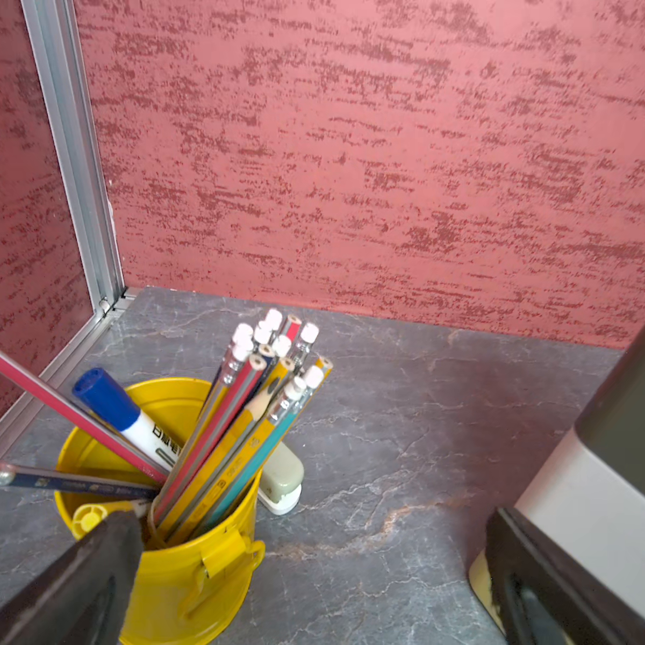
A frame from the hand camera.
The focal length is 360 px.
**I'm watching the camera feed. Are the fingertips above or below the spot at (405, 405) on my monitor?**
below

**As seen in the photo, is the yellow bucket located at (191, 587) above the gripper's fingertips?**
no

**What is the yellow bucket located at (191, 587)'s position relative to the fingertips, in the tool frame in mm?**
left by 53, down by 83 and forward by 31

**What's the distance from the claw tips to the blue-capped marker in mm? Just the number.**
131

